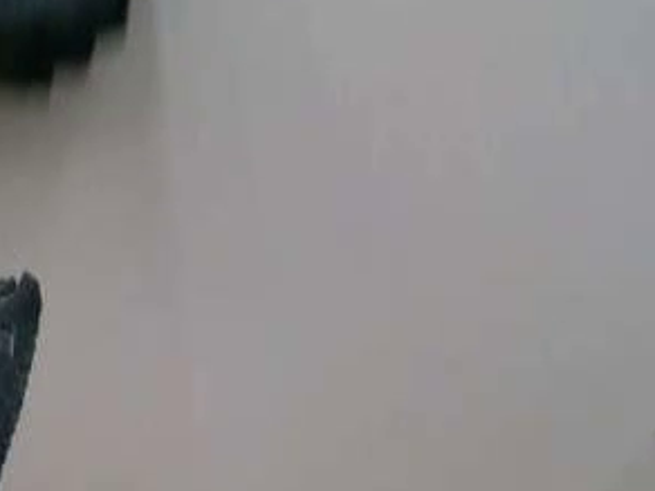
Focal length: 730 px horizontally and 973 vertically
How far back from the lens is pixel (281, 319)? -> 56.7cm from the camera.
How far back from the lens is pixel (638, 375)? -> 60.6cm from the camera.
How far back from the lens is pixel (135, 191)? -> 54.1cm from the camera.
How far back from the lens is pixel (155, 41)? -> 52.0cm from the camera.
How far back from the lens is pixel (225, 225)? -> 55.0cm from the camera.
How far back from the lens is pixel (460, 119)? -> 55.3cm from the camera.
